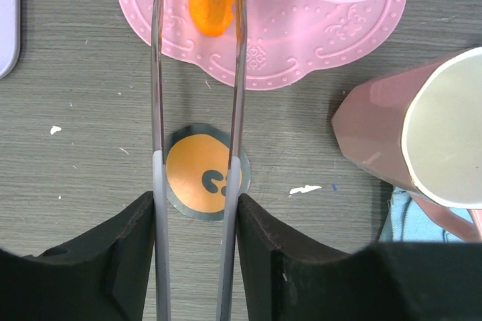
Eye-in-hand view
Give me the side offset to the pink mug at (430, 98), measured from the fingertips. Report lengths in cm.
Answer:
right 17.0 cm
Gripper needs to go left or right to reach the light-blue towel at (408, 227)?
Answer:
right
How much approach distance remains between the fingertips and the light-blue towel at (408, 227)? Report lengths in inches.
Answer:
1.3 in
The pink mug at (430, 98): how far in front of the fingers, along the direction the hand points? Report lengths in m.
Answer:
0.088 m
